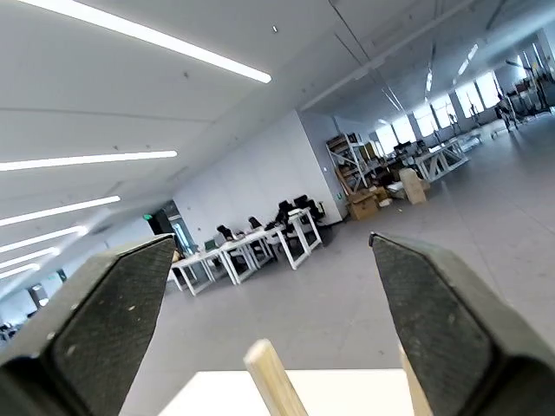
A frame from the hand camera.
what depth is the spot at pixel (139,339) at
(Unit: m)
0.075 m, roughly.
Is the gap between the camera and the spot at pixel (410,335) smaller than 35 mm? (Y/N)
N
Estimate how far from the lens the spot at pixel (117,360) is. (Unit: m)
The camera is 0.066 m from the spot at pixel (117,360).
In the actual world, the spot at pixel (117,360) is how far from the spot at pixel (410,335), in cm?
Best guess: 7.8 cm.
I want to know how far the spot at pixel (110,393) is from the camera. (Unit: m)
Roughly 0.063 m.
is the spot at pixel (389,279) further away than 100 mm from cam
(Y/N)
N
